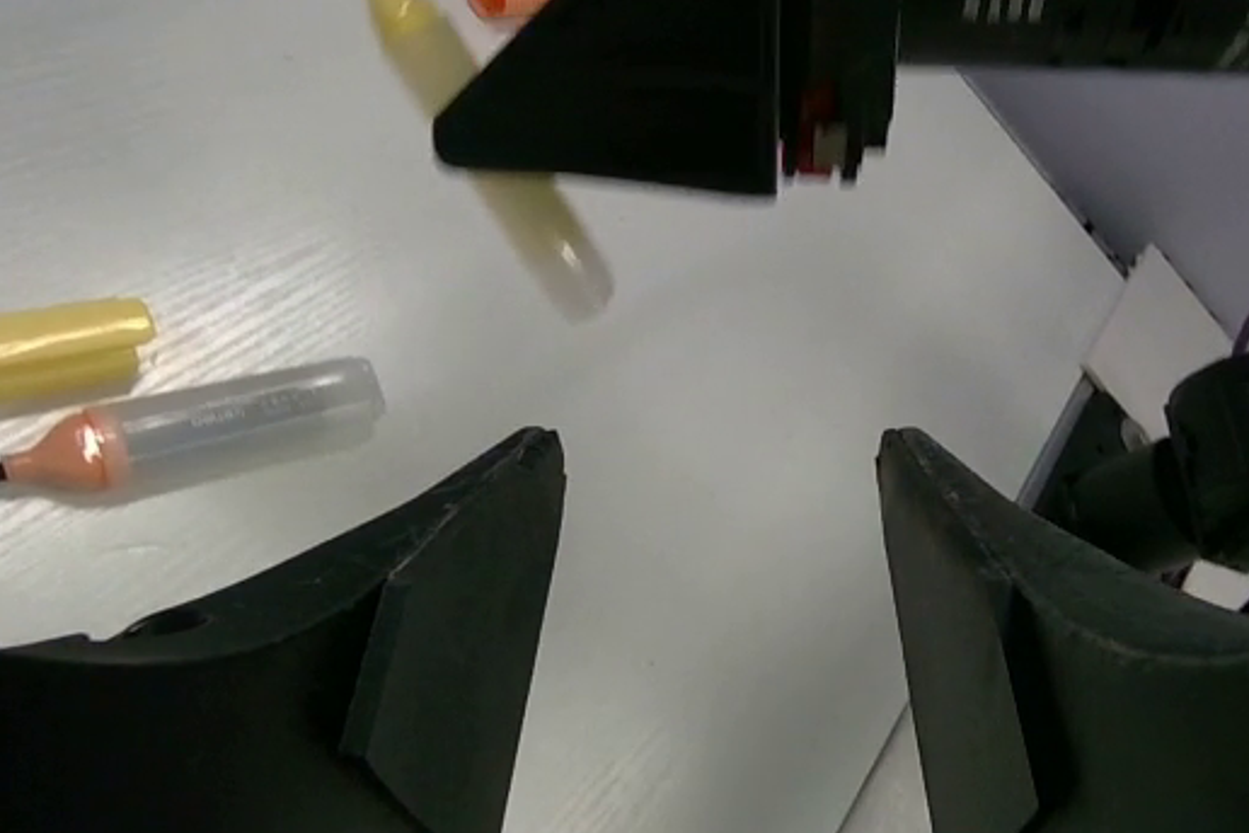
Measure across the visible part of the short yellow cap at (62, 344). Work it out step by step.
Real span ≈ 2.3 cm
Edge pixels: (57, 305), (68, 391)
Apparent span = √((68 − 57)² + (391 − 305)²) = 87 px
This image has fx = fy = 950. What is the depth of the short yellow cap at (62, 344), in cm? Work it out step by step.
Depth = focal length × real span / apparent span = 950 × 2.3 / 87 = 25.1 cm
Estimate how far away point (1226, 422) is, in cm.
40.8
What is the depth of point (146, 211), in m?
0.292
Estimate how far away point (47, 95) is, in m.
0.289
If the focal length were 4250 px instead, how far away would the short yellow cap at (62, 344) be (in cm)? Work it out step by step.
Depth = focal length × real span / apparent span = 4250 × 2.3 / 87 = 112.4 cm
